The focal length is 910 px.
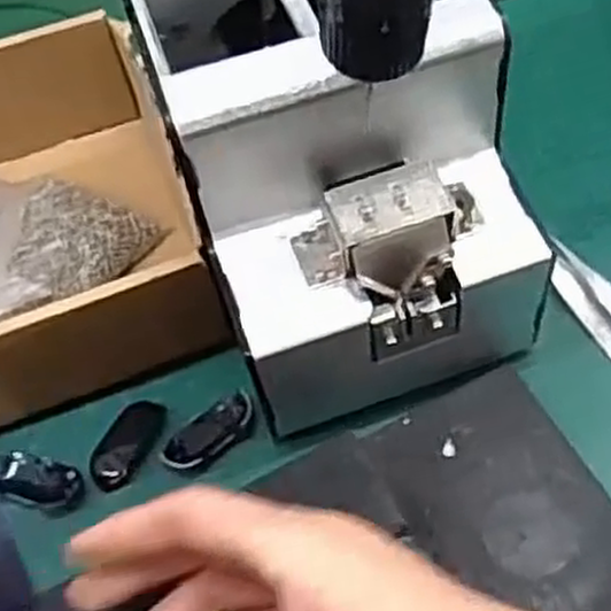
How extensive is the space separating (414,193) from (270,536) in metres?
0.138

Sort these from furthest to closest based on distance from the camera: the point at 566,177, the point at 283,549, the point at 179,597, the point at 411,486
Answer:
the point at 566,177 → the point at 411,486 → the point at 179,597 → the point at 283,549

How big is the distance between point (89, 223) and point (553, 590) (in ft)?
0.897

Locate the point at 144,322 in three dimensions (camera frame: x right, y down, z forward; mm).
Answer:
(-75, 8, 437)

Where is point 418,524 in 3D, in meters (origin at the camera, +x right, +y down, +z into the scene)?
(0.046, 0.089, 0.364)

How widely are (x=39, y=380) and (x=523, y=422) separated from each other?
212 mm

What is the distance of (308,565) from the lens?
0.884ft

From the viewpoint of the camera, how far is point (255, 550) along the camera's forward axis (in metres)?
0.274

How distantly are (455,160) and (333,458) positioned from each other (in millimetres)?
131

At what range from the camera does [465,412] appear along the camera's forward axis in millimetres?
392

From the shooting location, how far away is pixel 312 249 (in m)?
0.356

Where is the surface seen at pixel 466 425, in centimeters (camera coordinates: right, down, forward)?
(7.0, 5.2, 38.8)

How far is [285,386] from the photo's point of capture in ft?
1.270

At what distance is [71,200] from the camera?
46.6 cm

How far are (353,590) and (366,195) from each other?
0.144 m

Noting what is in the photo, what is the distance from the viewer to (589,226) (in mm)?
447

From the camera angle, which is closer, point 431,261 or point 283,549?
point 283,549

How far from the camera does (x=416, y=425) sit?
0.391 metres

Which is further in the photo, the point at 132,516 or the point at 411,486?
the point at 411,486

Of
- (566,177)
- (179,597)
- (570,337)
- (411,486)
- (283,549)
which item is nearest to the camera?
(283,549)

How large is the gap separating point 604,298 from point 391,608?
20.9 cm

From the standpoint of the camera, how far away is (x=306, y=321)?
0.344m
